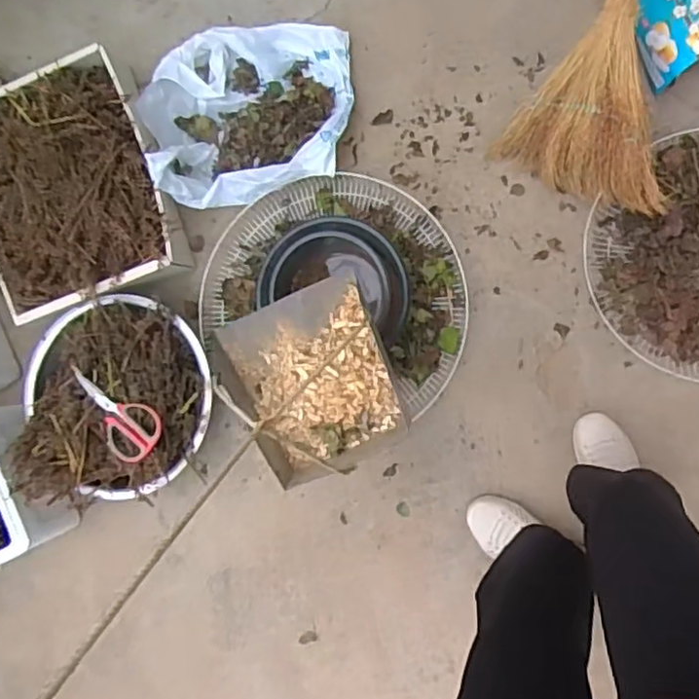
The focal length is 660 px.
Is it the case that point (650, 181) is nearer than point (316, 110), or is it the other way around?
point (650, 181)

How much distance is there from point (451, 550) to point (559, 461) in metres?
0.243

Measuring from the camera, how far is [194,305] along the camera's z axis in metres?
1.243

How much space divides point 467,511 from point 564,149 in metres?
0.641

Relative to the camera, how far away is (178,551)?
125.1 cm

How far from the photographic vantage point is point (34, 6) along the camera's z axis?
52.86 inches

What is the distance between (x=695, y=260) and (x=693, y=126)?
0.784 feet

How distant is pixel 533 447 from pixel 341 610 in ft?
1.480

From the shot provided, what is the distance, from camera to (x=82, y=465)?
119.0 centimetres

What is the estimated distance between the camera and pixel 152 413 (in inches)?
44.88

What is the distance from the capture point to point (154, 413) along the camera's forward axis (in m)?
1.143

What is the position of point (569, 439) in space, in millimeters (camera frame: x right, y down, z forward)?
(382, 153, 1136)

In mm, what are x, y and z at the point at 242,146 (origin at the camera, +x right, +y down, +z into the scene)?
(-200, -387, 1232)

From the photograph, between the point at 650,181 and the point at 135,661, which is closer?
the point at 650,181

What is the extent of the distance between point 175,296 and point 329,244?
0.304m

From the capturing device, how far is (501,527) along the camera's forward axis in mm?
1123

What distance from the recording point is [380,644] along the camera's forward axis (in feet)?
3.964

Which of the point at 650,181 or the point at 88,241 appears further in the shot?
the point at 88,241

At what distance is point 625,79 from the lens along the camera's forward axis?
971 mm

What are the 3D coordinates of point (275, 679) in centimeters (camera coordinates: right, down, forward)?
(-12.7, 58.4, 126.0)

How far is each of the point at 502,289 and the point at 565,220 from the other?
0.542ft
